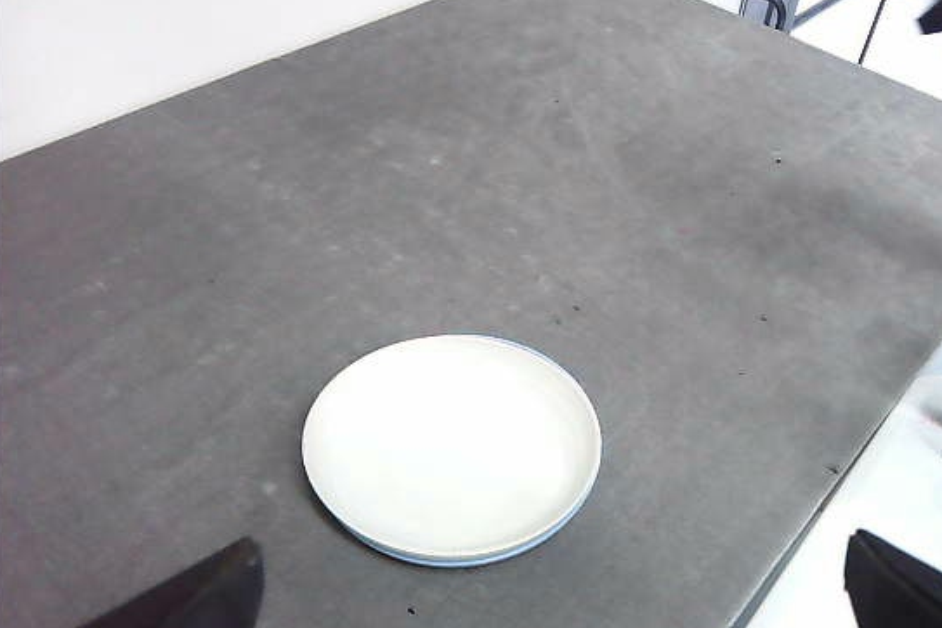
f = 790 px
L/R offset to the blue plate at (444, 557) from the tips? Answer in m. Round it.
left 0.07 metres
How far does the hand have to reach forward to get level with the blue plate? Answer in m. Round it.
approx. 0.32 metres
wrist cam says up or down from the tool axis for the blue plate?
down
